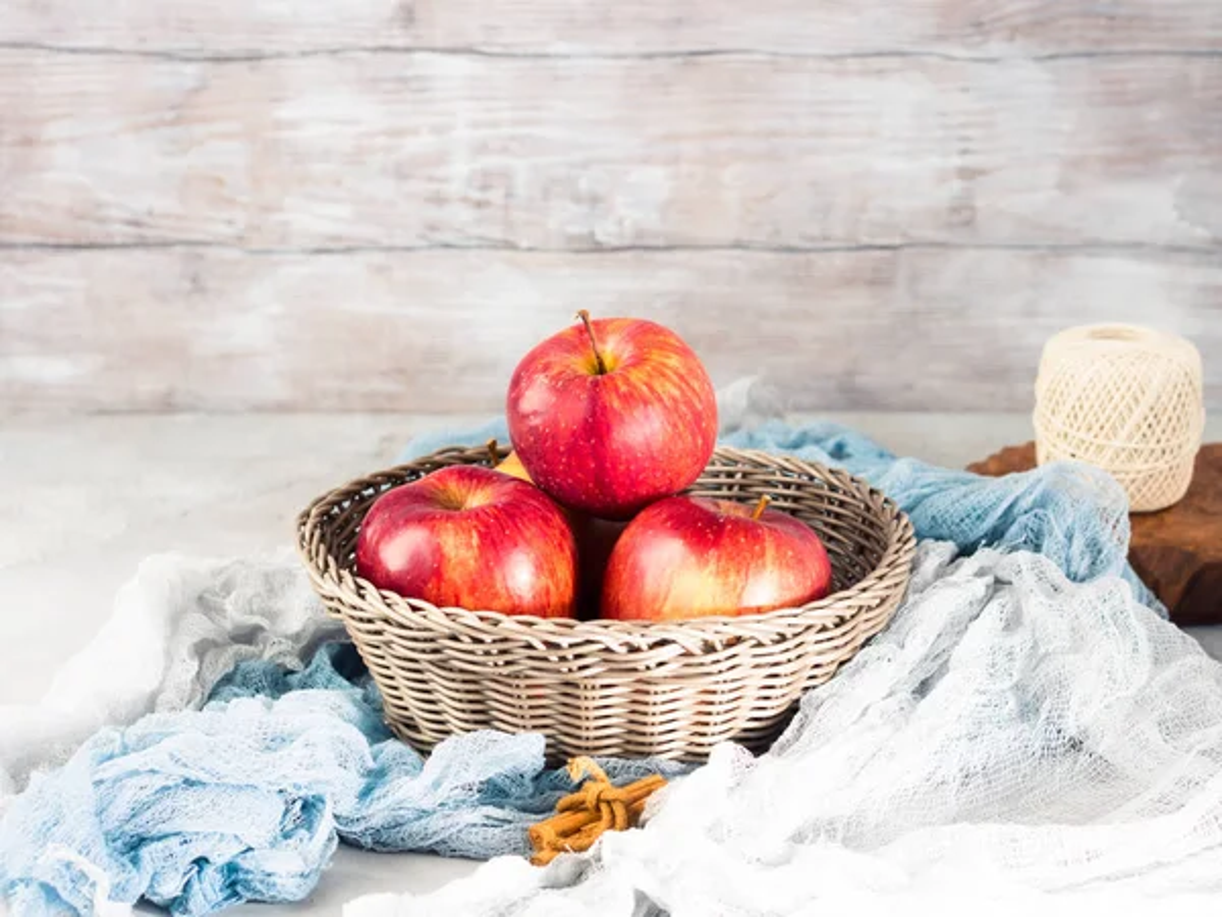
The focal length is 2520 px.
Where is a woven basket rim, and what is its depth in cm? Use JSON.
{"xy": [597, 630], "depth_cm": 83.8}
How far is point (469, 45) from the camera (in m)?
1.315
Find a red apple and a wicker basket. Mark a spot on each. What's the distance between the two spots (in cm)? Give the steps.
Red apple: pixel (713, 561), depth ≈ 87.1 cm
Wicker basket: pixel (616, 657), depth ≈ 84.0 cm
Gap across the image ≈ 4.6 cm
Depth gap = 87.1 - 84.0 = 3.1 cm
Total distance = √(gap across the image² + depth gap²) = √(4.6² + 3.1²) = 5.5 cm
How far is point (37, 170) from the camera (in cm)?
134.9
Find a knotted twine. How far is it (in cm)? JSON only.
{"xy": [1123, 408], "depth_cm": 107.0}
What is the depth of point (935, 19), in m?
1.301
